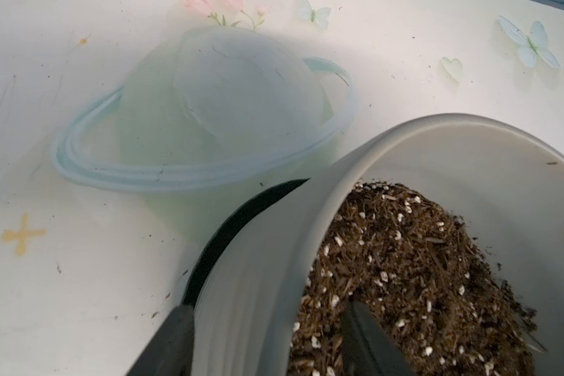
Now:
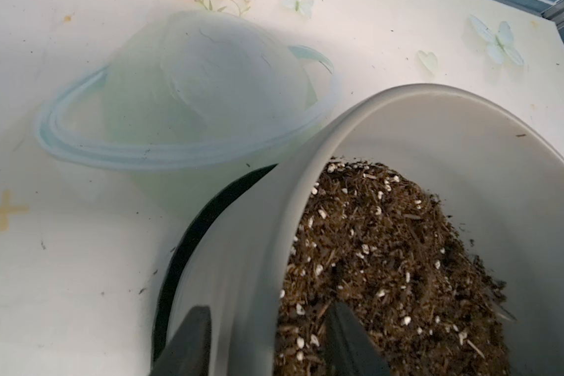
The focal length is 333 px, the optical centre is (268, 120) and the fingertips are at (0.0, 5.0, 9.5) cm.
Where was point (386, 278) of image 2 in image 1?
[406, 307]
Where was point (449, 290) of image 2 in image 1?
[475, 318]
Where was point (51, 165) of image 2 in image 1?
[67, 188]
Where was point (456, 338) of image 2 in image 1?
[481, 369]
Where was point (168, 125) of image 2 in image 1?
[180, 145]
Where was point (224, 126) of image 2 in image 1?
[237, 144]
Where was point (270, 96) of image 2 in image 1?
[284, 112]
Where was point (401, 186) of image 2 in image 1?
[422, 207]
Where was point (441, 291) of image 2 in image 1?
[466, 320]
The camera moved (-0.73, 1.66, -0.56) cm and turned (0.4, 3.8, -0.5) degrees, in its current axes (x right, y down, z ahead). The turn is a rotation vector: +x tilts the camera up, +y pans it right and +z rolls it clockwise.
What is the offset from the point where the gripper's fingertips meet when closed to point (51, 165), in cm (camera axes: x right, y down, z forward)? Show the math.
Match in image 1: (67, 188)
Lens distortion: small
With the camera's turn undone = (67, 188) rotated by (-0.4, -3.8, 0.5) degrees = (35, 192)
Parallax in y = 192 − 165 = 27 px
Pixels from centre = 192 − 120 = 72 px
Depth = (focal length × move down − pixels from centre × move ahead) ÷ parallax = (333 × 1.66 − 72 × (-0.56)) ÷ 27 = (552.78 − (-40.32)) ÷ 27 = 593.1 ÷ 27 = 22.0 cm
Right of the camera ≈ -14.3 cm
Down from the camera ≈ 2.7 cm
Offset = (right, down, depth) − fingertips = (-14.3, 2.7, 22.0) − (0.0, 5.0, 9.5) = (-14.3, -2.3, 12.5) cm
If I closed now, would that point be between the fingertips? no
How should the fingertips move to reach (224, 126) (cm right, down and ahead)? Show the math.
Match in image 1: (237, 144)
Lens distortion: small
With the camera's turn undone = (237, 144) rotated by (-0.4, -3.8, 0.5) degrees = (214, 146)
Parallax in y = 146 − 126 = 20 px
Pixels from centre = 146 − 120 = 26 px
Depth = (focal length × move down − pixels from centre × move ahead) ÷ parallax = (333 × 1.66 − 26 × (-0.56)) ÷ 20 = (552.78 − (-14.56)) ÷ 20 = 567.34 ÷ 20 = 28.4 cm
Right of the camera = (x − centre x) × depth ÷ focal length = (224 − 268) × 28.4 ÷ 333 = -3.8 cm
Down from the camera = (y − centre y) × depth ÷ focal length = (126 − 120) × 28.4 ÷ 333 = 0.5 cm
Offset = (right, down, depth) − fingertips = (-3.8, 0.5, 28.4) − (0.0, 5.0, 9.5) = (-3.8, -4.5, 18.9) cm
If I closed now, would that point be between the fingertips? no
